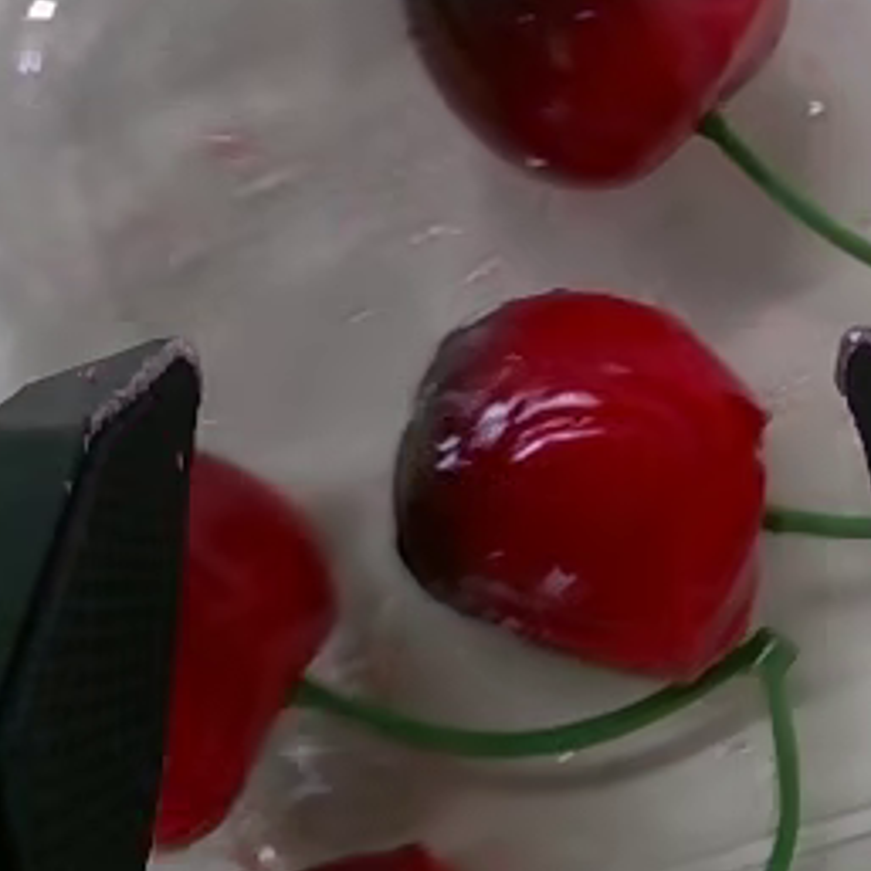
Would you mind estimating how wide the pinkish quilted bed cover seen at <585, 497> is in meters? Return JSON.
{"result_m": null}
Does the photo show a cherry? Return JSON.
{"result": true}
